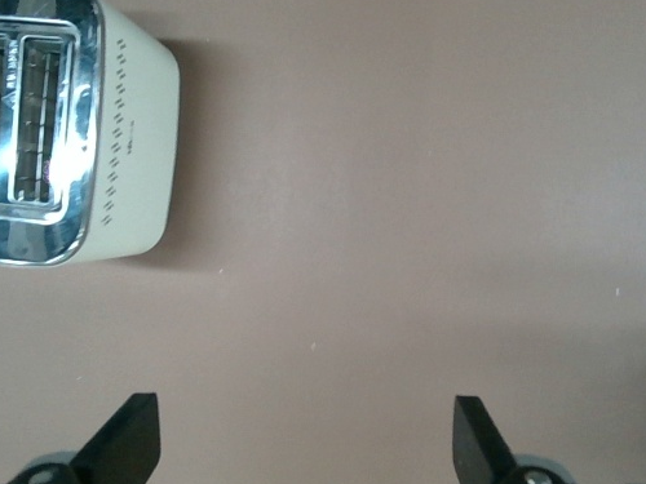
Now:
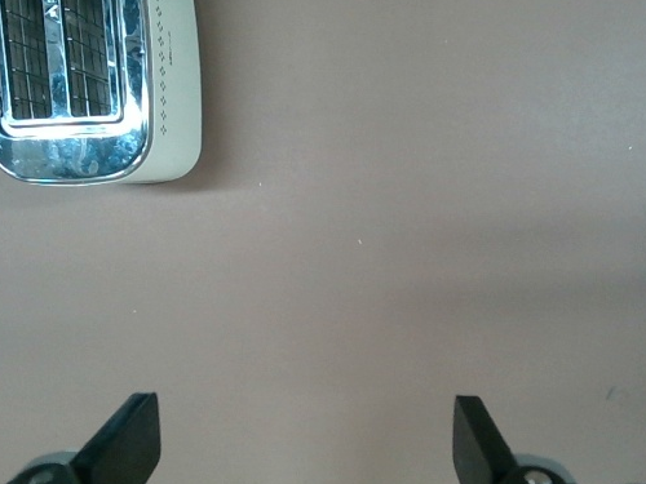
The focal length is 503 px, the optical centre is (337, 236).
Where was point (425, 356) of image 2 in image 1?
[367, 479]
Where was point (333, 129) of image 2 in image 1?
[302, 226]
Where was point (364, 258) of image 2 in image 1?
[316, 364]
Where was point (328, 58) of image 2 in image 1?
[306, 154]
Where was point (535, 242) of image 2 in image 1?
[501, 376]
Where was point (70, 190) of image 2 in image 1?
hidden
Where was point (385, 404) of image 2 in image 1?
out of view
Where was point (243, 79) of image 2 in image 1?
[219, 163]
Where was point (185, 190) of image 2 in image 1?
[146, 265]
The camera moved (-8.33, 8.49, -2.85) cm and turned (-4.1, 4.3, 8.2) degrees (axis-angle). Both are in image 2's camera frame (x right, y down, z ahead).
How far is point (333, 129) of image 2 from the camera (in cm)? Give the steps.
Match in image 1: (302, 226)
Lens distortion: small
Corrected for the turn = (302, 226) rotated by (4.1, -4.3, -8.2) degrees = (260, 198)
Shift in x = 260 − 333 = -73 px
Pixels from centre = 260 − 337 = -77 px
Depth = (focal length × move right − pixels from centre × move ahead) ÷ shift = (503 × (-8.33) − (-77) × (-2.85)) ÷ (-73) = (-4189.99 − 219.45) ÷ (-73) = -4409.44 ÷ (-73) = 60.4 cm
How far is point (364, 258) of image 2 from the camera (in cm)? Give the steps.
Match in image 1: (316, 364)
Lens distortion: small
Corrected for the turn = (316, 364) rotated by (4.1, -4.3, -8.2) degrees = (295, 331)
Shift in y = 331 − 258 = 73 px
Pixels from centre = 331 − 236 = 95 px
Depth = (focal length × move down − pixels from centre × move ahead) ÷ shift = (503 × 8.49 − 95 × (-2.85)) ÷ 73 = (4270.47 − (-270.75)) ÷ 73 = 4541.22 ÷ 73 = 62.2 cm
